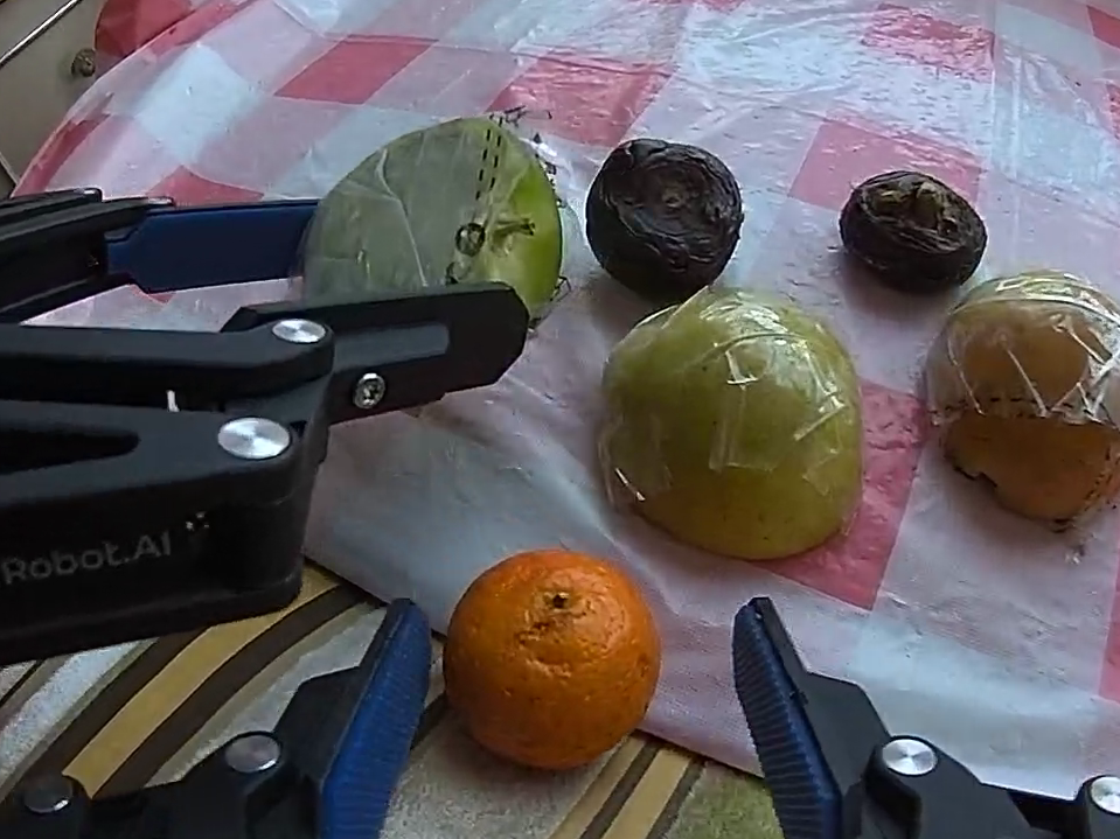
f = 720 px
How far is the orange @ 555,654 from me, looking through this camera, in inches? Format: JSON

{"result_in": 4.3}

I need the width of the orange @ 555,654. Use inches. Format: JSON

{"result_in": 1.4}

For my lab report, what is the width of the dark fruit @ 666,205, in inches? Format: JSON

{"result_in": 1.5}

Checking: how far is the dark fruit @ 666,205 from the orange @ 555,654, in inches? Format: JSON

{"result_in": 4.5}

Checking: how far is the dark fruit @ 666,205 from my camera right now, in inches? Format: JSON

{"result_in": 6.7}

